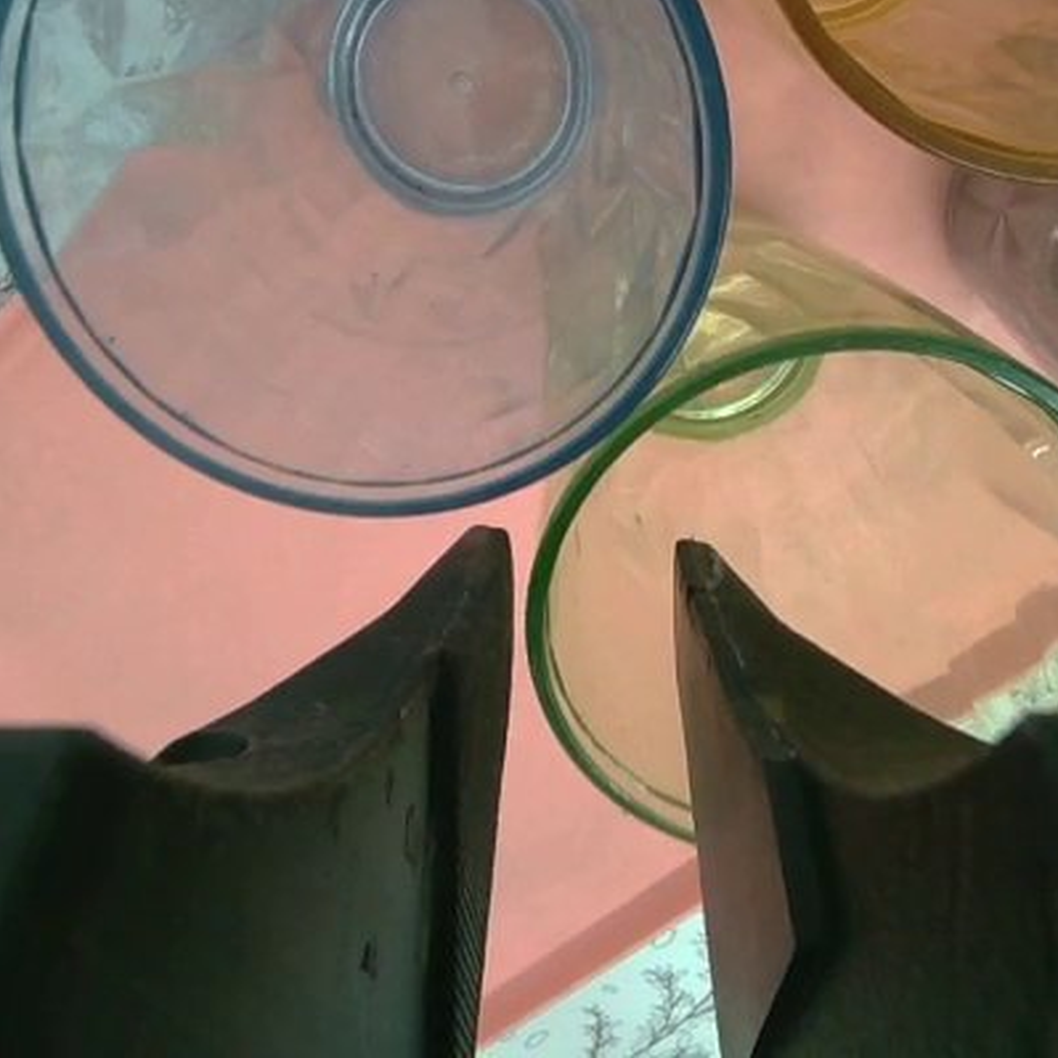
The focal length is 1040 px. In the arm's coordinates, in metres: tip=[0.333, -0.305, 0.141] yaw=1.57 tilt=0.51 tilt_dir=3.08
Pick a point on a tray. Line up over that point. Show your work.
Tray: at (64, 595)
Where the gripper would land: (589, 554)
Gap right in the picture ≈ -0.147 m
Gap up in the picture ≈ -0.077 m
Picture right, in the arm's axes = (cos(yaw), sin(yaw)) = (cos(1.57), sin(1.57)) = (0.001, 1.000)
Picture up, in the arm's axes = (-sin(yaw), cos(yaw)) = (-1.000, 0.001)
Move = gap right · picture right + gap up · picture up = -0.147 · (0.001, 1.000) + (-0.077) · (-1.000, 0.001) = (0.077, -0.147) m
Target = tip + move = (0.333, -0.305) + (0.077, -0.147) = (0.410, -0.452) m
Distance to move = √(0.077² + (-0.147)²) = 0.166 m
Lined up to begin with (within 0.02 m)? 0.166 ≥ 0.02, so no
